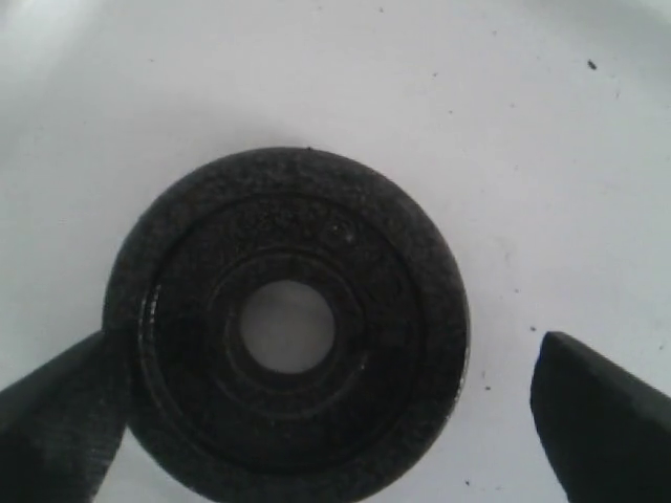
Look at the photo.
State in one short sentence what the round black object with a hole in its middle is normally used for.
It is a weight plate, normally loaded onto a bar or dumbbell for strength training.
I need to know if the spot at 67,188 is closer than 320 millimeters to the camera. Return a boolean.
True
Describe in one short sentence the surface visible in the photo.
The surface is plain and whitish, with small dark specks scattered over it.
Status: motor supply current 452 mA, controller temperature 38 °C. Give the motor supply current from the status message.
452 mA
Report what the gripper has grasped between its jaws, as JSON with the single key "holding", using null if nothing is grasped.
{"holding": null}
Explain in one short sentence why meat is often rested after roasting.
Resting lets the juices settle so that less is lost when the meat is cut.
